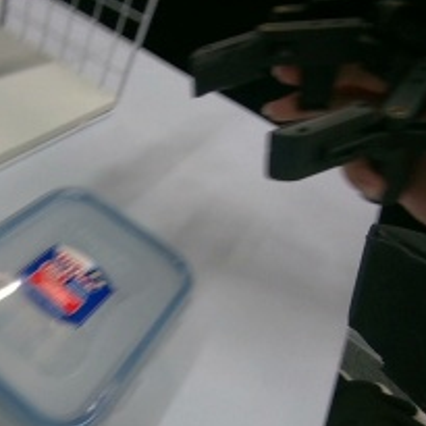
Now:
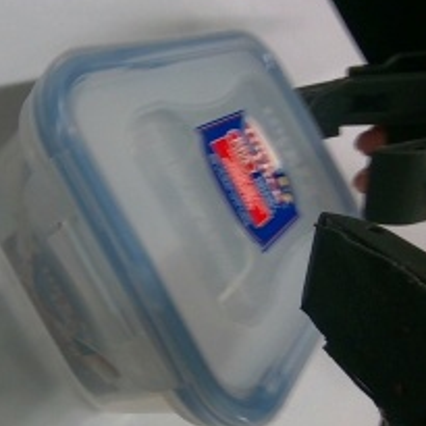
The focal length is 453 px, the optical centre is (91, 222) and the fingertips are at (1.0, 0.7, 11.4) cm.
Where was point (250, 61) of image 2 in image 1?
[66, 205]
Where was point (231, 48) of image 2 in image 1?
[49, 206]
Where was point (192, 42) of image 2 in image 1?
[14, 220]
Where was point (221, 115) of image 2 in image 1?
[35, 256]
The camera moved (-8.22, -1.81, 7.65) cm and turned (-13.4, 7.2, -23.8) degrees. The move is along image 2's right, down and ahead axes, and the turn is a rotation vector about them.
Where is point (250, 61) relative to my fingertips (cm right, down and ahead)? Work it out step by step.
Same point in image 1: (66, 205)
Lens distortion: small
Corrected for the turn = (66, 205) rotated by (13.4, -7.2, 23.8) degrees = (40, 77)
Shift in x = 40 - 250 = -210 px
Pixels from centre = 40 - 91 = -51 px
Depth = (focal length * move right - pixels from centre * move ahead) / shift = (453 * (-8.22) - (-51) * 7.65) / (-210) = (-3723.66 - (-390.15)) / (-210) = -3333.51 / (-210) = 15.9 cm
Right of the camera = (x - centre x) * depth / focal length = (250 - 91) * 15.9 / 453 = 5.6 cm
Down from the camera = (y - centre y) * depth / focal length = (61 - 222) * 15.9 / 453 = -5.7 cm
Offset = (right, down, depth) - fingertips = (5.6, -5.7, 15.9) - (1.0, 0.7, 11.4) = (4.6, -6.4, 4.5) cm
If I closed now, would that point be between the fingertips? no
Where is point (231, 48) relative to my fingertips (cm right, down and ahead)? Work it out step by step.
Same point in image 1: (49, 206)
Lens distortion: small
Corrected for the turn = (49, 206) rotated by (13.4, -7.2, 23.8) degrees = (22, 70)
Shift in x = 22 - 231 = -209 px
Pixels from centre = 22 - 91 = -69 px
Depth = (focal length * move right - pixels from centre * move ahead) / shift = (453 * (-8.22) - (-69) * 7.65) / (-209) = (-3723.66 - (-527.85)) / (-209) = -3195.81 / (-209) = 15.3 cm
Right of the camera = (x - centre x) * depth / focal length = (231 - 91) * 15.3 / 453 = 4.7 cm
Down from the camera = (y - centre y) * depth / focal length = (48 - 222) * 15.3 / 453 = -5.9 cm
Offset = (right, down, depth) - fingertips = (4.7, -5.9, 15.3) - (1.0, 0.7, 11.4) = (3.7, -6.6, 3.9) cm
If I closed now, would that point be between the fingertips? no
